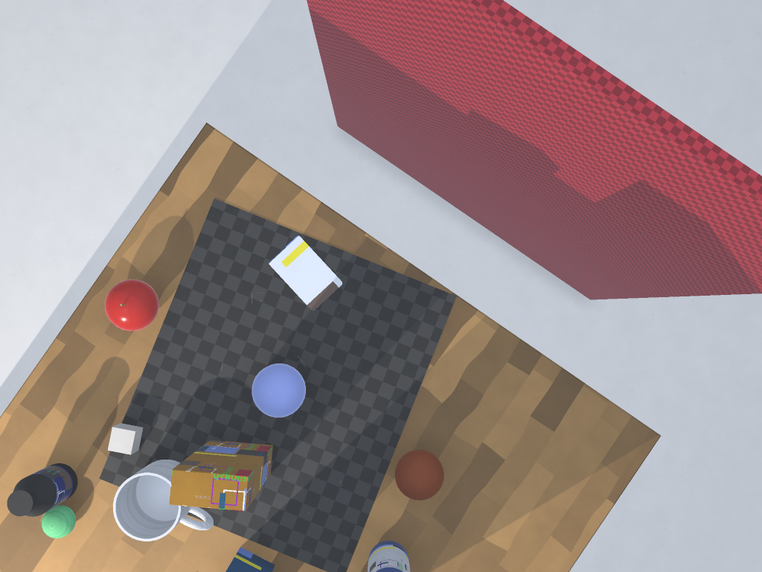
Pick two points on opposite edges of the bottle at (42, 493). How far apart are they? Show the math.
Physical span ≈ 4.6 cm
Endpoints: (33, 474), (50, 508)
Apparent span = √((50 - 33)² + (508 - 474)²) = 38 px
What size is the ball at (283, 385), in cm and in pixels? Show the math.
Physical span ≈ 6.4 cm
Endpoints: (260, 409), (298, 371)
Apparent span = √((298 - 260)² + (409 - 371)²) = 54 px
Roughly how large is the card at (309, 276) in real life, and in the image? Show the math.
Physical span ≈ 8.5 cm
Endpoints: (283, 248), (327, 296)
Apparent span = √((327 - 283)² + (296 - 248)²) = 65 px
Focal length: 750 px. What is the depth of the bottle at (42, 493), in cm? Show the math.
Distance from the camera = focal length · physical span / apparent span = 750 · 4.6 / 38 = 90.8 cm
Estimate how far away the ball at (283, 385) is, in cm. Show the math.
Distance from the camera = focal length · physical span / apparent span = 750 · 6.4 / 54 = 88.9 cm
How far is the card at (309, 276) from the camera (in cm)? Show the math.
Distance from the camera = focal length · physical span / apparent span = 750 · 8.5 / 65 = 98.1 cm
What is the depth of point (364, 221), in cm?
179.6
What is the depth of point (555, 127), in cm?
90.5
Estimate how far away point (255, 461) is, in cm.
85.7
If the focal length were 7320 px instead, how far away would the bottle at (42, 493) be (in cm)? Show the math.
Distance from the camera = focal length · physical span / apparent span = 7320 · 4.6 / 38 = 886.1 cm
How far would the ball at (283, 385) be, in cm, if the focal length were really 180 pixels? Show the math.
Distance from the camera = focal length · physical span / apparent span = 180 · 6.4 / 54 = 21.3 cm
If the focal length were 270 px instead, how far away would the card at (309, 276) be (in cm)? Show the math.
Distance from the camera = focal length · physical span / apparent span = 270 · 8.5 / 65 = 35.3 cm
